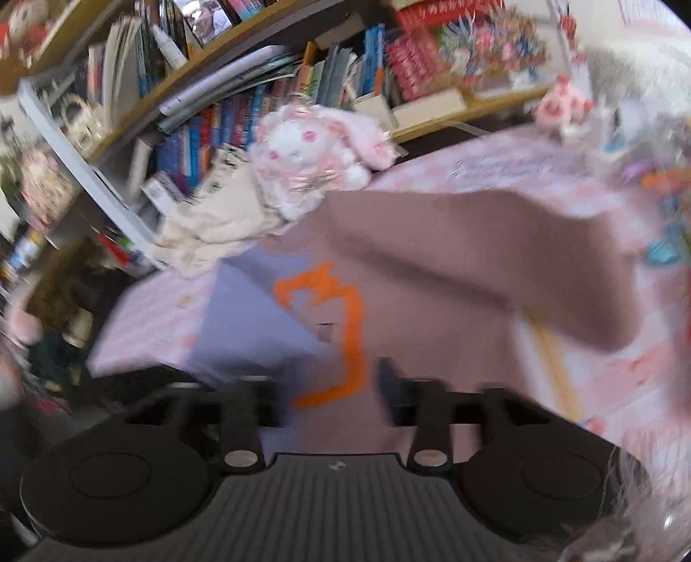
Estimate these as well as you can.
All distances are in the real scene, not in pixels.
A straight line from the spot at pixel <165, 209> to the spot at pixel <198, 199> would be 0.076 m long.
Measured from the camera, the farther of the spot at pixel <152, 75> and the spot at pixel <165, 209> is the spot at pixel <165, 209>.
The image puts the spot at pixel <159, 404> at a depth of 0.075 m.
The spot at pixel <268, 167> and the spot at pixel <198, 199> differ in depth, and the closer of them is the spot at pixel <268, 167>.
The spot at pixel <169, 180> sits 0.583 m from the camera.
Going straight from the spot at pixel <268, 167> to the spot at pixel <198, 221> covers 0.178 m.
